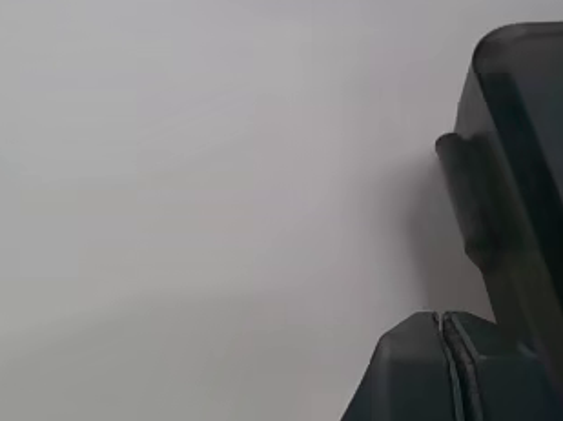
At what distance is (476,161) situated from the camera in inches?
4.94

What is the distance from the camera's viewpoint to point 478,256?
0.121 metres

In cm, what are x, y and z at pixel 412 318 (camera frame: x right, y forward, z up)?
(1.6, 8.7, -1.3)

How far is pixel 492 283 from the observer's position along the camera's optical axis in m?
0.117

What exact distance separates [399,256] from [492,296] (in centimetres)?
1.9

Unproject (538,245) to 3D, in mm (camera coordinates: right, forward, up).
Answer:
(38, 104, -5)

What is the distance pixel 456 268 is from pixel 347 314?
0.077 ft

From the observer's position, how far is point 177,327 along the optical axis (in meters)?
0.117

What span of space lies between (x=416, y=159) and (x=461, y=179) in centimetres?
1.7

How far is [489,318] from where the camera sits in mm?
124

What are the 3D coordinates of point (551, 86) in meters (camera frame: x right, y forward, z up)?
(0.047, 0.122, 0.022)

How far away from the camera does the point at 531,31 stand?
0.432 ft

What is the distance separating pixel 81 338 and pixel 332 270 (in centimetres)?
4.2

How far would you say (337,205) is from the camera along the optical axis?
0.437 ft

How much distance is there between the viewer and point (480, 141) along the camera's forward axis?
125mm

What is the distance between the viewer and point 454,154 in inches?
5.10
